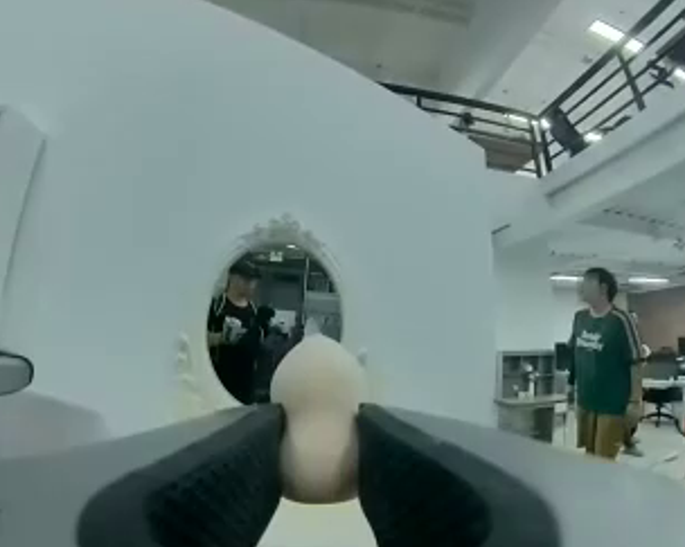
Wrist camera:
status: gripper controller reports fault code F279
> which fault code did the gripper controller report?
the gripper controller reported fault code F279.
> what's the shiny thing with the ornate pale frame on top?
a mirror
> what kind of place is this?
it looks like a big indoor office or lab space with a railed upper level.
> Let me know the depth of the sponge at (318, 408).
Maybe 118 millimeters.
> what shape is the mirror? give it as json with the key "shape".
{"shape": "oval"}
